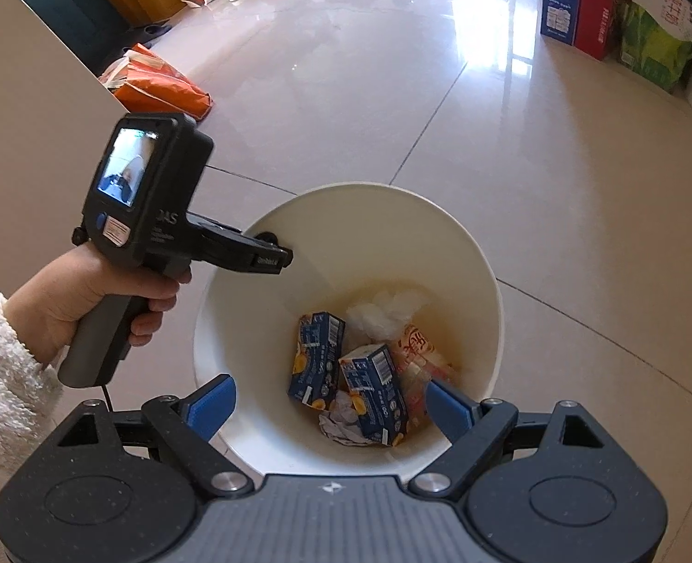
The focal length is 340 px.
**So how far away from us is the red-and-white wrapper in this picture? [inches] Format: JSON**
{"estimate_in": 15.5}

**Depth of the point at (x=383, y=159) from the viewer? [inches] Format: JSON**
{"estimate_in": 25.3}

**Given the point at (x=346, y=401) and the point at (x=550, y=213), return the one closer to the camera. Format: JSON**
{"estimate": "point at (x=346, y=401)"}

**Could you estimate how far the orange bag is from the camera? [inches] Format: JSON**
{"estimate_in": 27.5}

